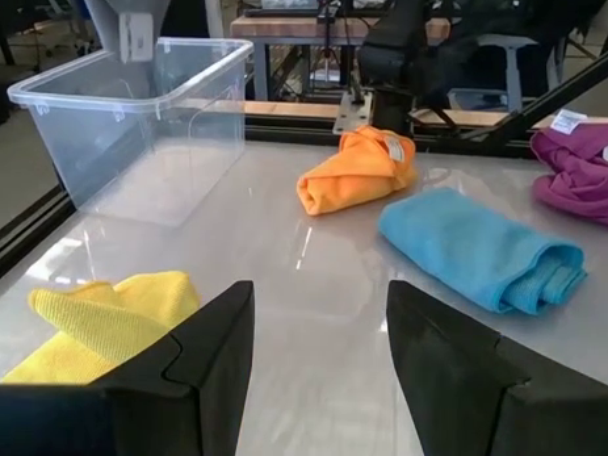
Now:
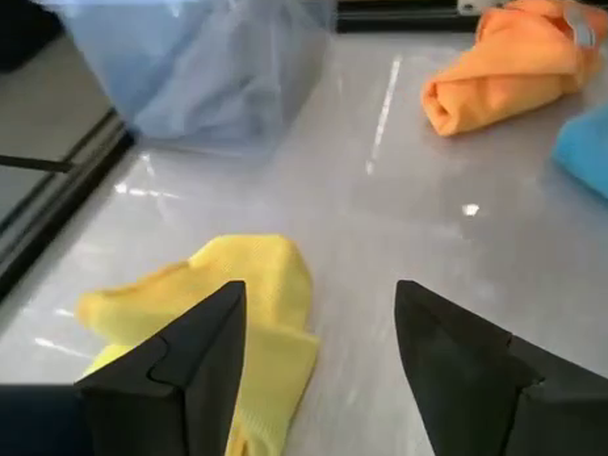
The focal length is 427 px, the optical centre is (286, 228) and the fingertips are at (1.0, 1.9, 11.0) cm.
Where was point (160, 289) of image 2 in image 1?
[89, 295]
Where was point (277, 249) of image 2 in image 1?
[176, 280]
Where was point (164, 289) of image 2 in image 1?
[92, 296]
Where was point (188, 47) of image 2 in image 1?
[125, 144]
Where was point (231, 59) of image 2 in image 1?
[158, 154]
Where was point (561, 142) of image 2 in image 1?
[382, 219]
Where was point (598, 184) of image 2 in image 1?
[401, 246]
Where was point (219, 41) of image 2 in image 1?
[149, 141]
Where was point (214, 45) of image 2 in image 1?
[145, 143]
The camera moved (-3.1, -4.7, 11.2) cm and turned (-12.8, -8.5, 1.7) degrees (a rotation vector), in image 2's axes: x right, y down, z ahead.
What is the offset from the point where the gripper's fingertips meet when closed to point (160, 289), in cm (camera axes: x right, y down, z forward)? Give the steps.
Match in image 1: (89, 295)
Lens distortion: small
With the camera's turn undone = (89, 295) rotated by (12.8, 8.5, -1.7) degrees = (164, 202)
Shift in y = 202 − 289 = -87 px
Pixels from centre = 202 − 228 = -26 px
Depth = (focal length × move down − pixels from centre × move ahead) ÷ shift = (427 × (-4.7) − (-26) × 11.2) ÷ (-87) = (-2006.9 − (-291.2)) ÷ (-87) = -1715.7 ÷ (-87) = 19.7 cm
Right of the camera = (x − centre x) × depth ÷ focal length = (160 − 286) × 19.7 ÷ 427 = -5.8 cm
Down from the camera = (y − centre y) × depth ÷ focal length = (289 − 228) × 19.7 ÷ 427 = 2.8 cm
Offset = (right, down, depth) − fingertips = (-5.8, 2.8, 19.7) − (1.0, 1.9, 11.0) = (-6.8, 0.9, 8.7) cm
Would the fingertips close on that exact spot? no
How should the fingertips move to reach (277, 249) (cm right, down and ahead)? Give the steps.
Match in image 1: (176, 280)
Lens distortion: small
With the camera's turn undone = (176, 280) rotated by (12.8, 8.5, -1.7) degrees = (242, 186)
Shift in y = 186 − 249 = -63 px
Pixels from centre = 186 − 228 = -42 px
Depth = (focal length × move down − pixels from centre × move ahead) ÷ shift = (427 × (-4.7) − (-42) × 11.2) ÷ (-63) = (-2006.9 − (-470.4)) ÷ (-63) = -1536.5 ÷ (-63) = 24.4 cm
Right of the camera = (x − centre x) × depth ÷ focal length = (277 − 286) × 24.4 ÷ 427 = -0.5 cm
Down from the camera = (y − centre y) × depth ÷ focal length = (249 − 228) × 24.4 ÷ 427 = 1.2 cm
Offset = (right, down, depth) − fingertips = (-0.5, 1.2, 24.4) − (1.0, 1.9, 11.0) = (-1.5, -0.7, 13.4) cm
Would the fingertips close on that exact spot? no
